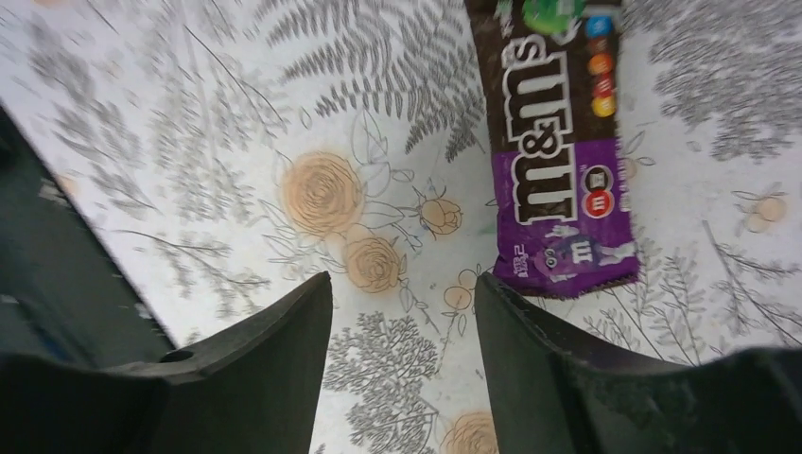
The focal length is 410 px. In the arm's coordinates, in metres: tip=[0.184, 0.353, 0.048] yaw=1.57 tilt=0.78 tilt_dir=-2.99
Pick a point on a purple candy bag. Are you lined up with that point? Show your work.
Purple candy bag: pixel (547, 40)
Where the gripper would land if lowered straight down: (417, 261)
Error right in the image ≈ 0.052 m
Error up in the image ≈ 0.089 m
Image right, in the arm's axes = (cos(yaw), sin(yaw)) = (cos(1.57), sin(1.57)) = (0.001, 1.000)
Image up, in the arm's axes = (-sin(yaw), cos(yaw)) = (-1.000, 0.001)
Move = error right × image right + error up × image up = 0.052 × (0.001, 1.000) + 0.089 × (-1.000, 0.001) = (-0.089, 0.052) m
Goal = tip + move = (0.184, 0.353) + (-0.089, 0.052) = (0.095, 0.405) m
Length of the move = √((-0.089)² + 0.052²) = 0.103 m
Lined up (within 0.02 m)? 0.103 ≥ 0.02, so no
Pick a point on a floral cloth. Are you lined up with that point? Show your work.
Floral cloth: pixel (257, 131)
Where the gripper would land if lowered straight down: (417, 261)
Error right in the image ≈ -0.076 m
Error up in the image ≈ 0.060 m
Image right, in the arm's axes = (cos(yaw), sin(yaw)) = (cos(1.57), sin(1.57)) = (0.001, 1.000)
Image up, in the arm's axes = (-sin(yaw), cos(yaw)) = (-1.000, 0.001)
Move = error right × image right + error up × image up = -0.076 × (0.001, 1.000) + 0.060 × (-1.000, 0.001) = (-0.060, -0.076) m
Goal = tip + move = (0.184, 0.353) + (-0.060, -0.076) = (0.124, 0.277) m
Length of the move = √((-0.060)² + (-0.076)²) = 0.097 m
Lined up (within 0.02 m)? 0.097 ≥ 0.02, so no
